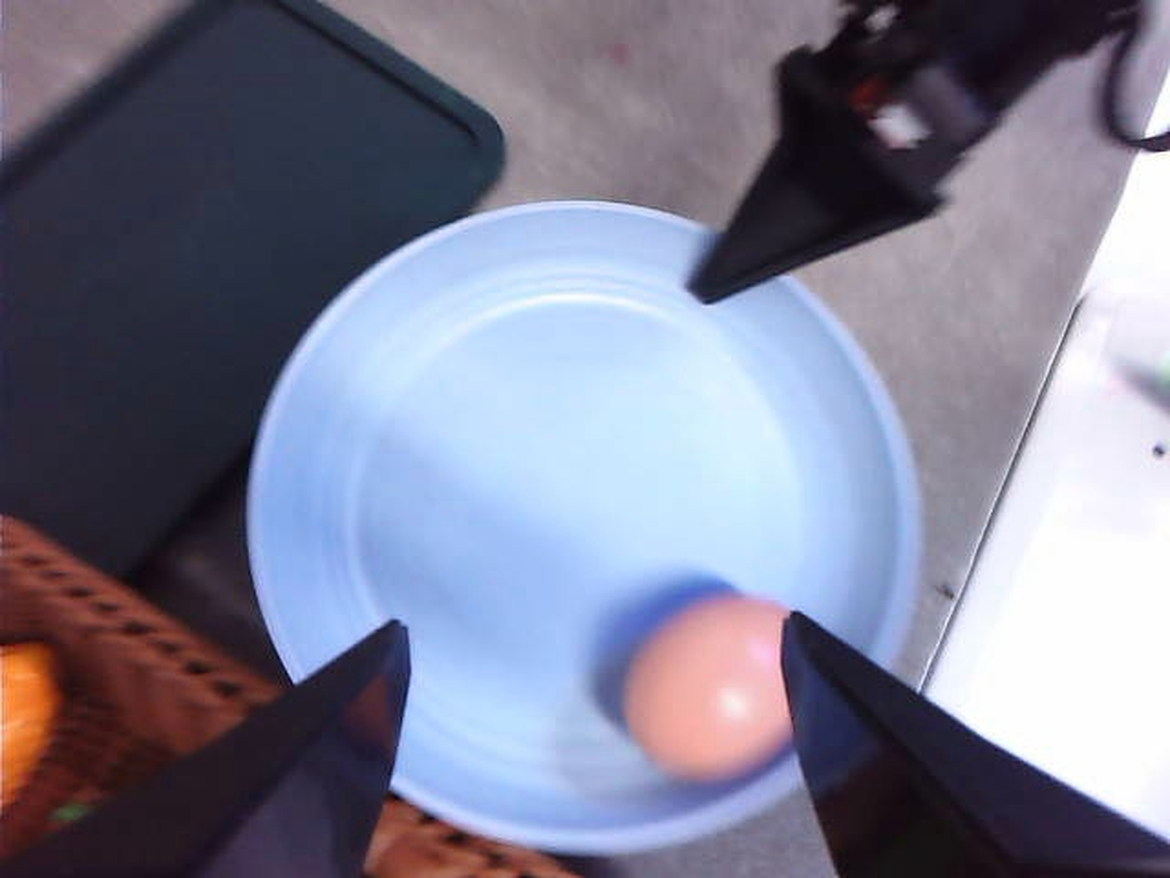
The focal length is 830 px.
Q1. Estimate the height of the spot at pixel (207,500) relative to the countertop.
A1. 0.0 centimetres.

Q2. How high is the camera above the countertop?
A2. 32.1 centimetres.

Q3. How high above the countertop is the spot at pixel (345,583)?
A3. 3.2 centimetres.

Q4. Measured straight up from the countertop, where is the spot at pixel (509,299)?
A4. 4.5 centimetres.

